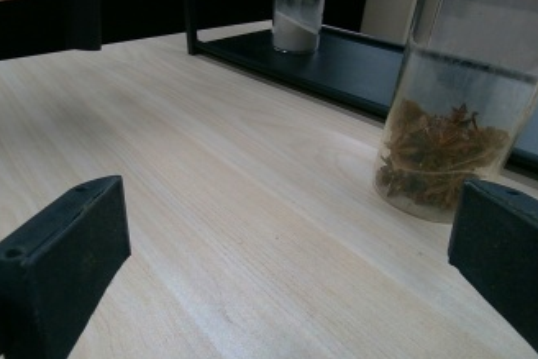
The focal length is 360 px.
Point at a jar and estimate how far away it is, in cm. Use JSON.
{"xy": [305, 25], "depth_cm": 40.9}
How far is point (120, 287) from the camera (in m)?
0.155
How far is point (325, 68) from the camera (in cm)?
39.1
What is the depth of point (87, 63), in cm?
40.7
